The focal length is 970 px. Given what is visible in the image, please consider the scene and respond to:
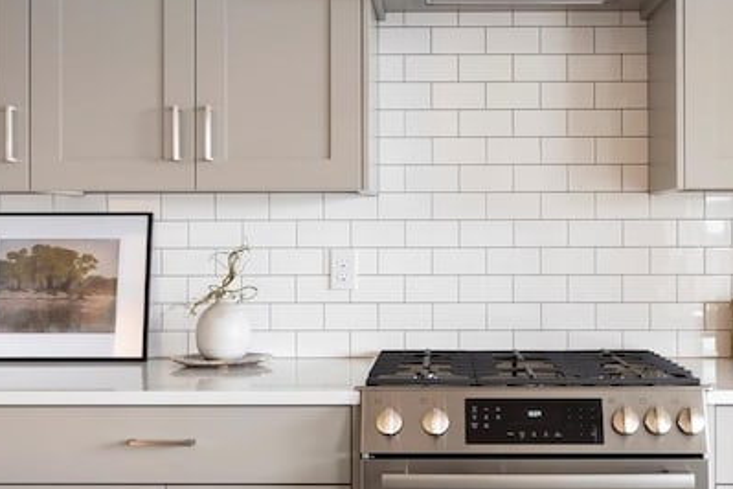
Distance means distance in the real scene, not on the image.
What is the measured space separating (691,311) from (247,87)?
4.68 ft

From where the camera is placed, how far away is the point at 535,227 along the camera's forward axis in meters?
2.84

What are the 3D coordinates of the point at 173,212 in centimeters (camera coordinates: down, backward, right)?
(-10, -291, -57)

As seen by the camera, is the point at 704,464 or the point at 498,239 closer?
the point at 704,464

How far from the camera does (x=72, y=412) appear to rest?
229cm

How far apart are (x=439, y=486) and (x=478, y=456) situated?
109 mm

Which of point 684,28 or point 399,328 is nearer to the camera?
point 684,28

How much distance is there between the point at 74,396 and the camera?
2286 mm

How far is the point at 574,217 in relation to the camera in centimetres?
283

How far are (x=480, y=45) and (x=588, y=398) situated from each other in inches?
45.6

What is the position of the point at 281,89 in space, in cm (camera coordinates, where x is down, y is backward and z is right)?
(-40, -252, -22)

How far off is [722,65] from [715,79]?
4 cm

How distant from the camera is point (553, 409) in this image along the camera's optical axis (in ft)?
7.15

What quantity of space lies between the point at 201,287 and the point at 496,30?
1156 millimetres

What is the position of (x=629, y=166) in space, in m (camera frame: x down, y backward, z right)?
(-0.23, -2.81, 0.77)

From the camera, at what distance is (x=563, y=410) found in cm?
218

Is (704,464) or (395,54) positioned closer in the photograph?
(704,464)

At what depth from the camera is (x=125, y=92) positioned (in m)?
2.55

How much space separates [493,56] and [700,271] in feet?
2.88

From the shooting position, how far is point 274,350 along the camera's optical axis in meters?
2.89

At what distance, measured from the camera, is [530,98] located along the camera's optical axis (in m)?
2.83
